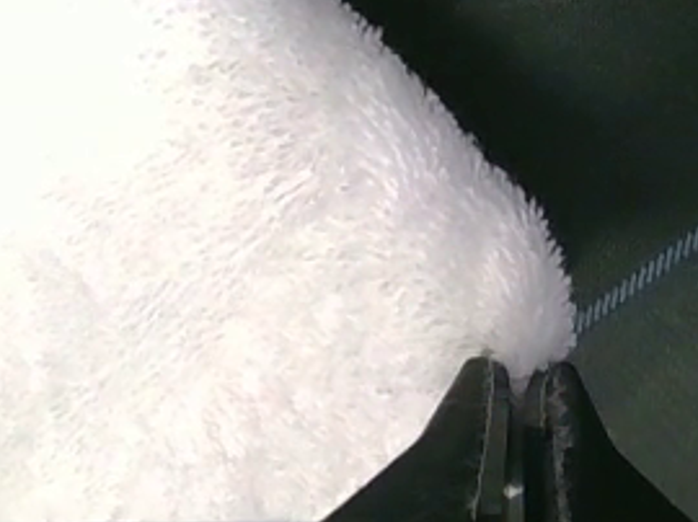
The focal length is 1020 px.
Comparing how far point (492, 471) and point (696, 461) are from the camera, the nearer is point (492, 471).
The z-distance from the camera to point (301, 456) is 174 mm.
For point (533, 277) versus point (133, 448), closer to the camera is point (533, 277).
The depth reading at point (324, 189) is 147 mm.
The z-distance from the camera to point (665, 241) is 162 mm.
